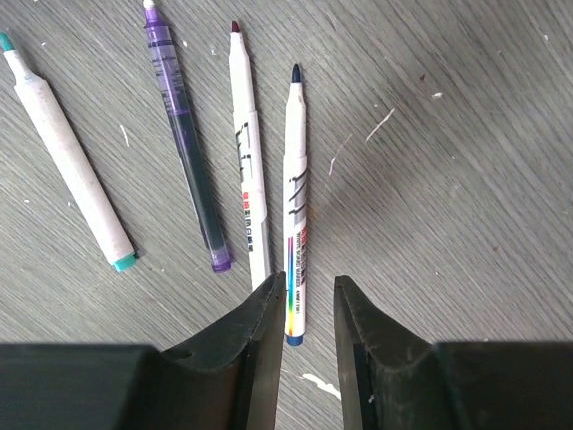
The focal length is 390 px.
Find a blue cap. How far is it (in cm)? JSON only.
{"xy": [292, 340], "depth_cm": 20.4}
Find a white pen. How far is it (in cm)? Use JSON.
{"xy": [294, 165], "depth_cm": 16.6}
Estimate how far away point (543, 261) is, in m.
0.178
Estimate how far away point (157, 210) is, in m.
0.192
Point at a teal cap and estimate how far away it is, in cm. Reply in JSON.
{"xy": [127, 261], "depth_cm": 19.8}
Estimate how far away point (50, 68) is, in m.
0.169
